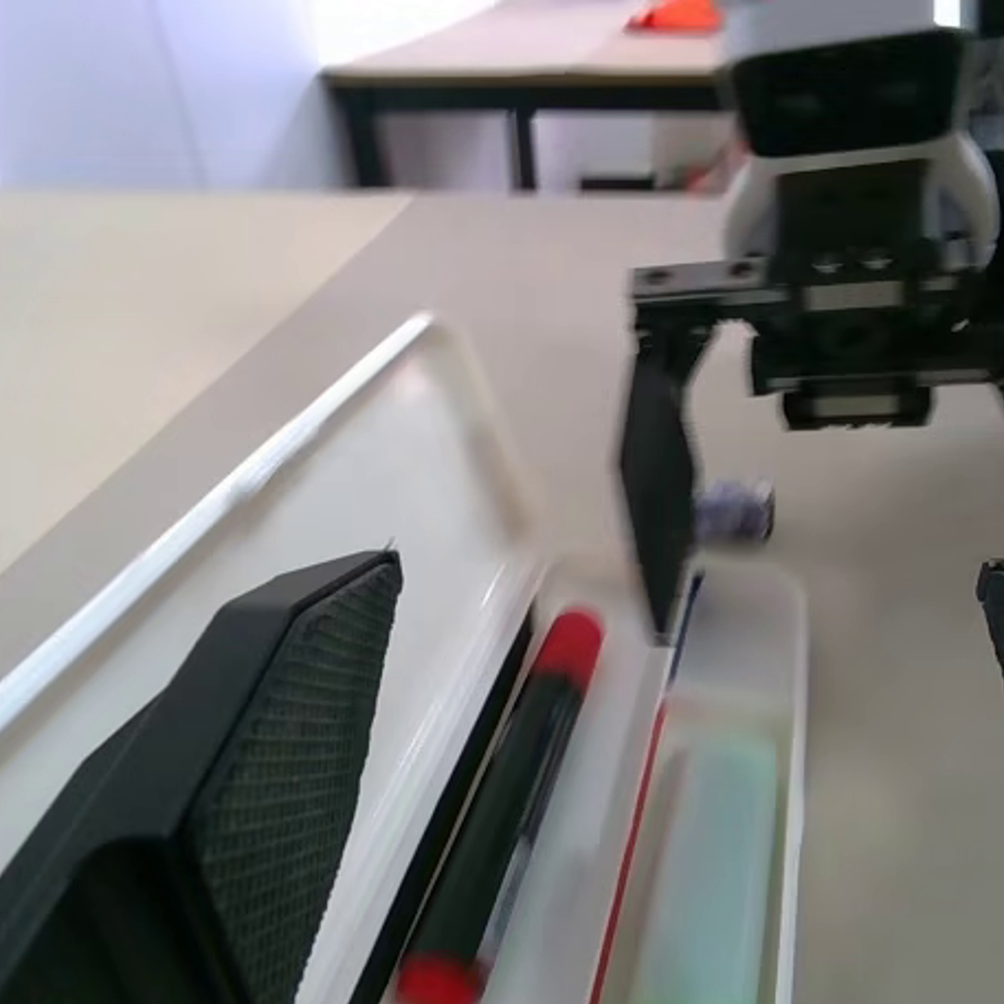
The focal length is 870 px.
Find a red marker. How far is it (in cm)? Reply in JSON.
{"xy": [455, 939], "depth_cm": 17.9}
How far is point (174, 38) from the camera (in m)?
0.864
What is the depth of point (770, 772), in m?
0.226
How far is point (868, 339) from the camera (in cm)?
19.7
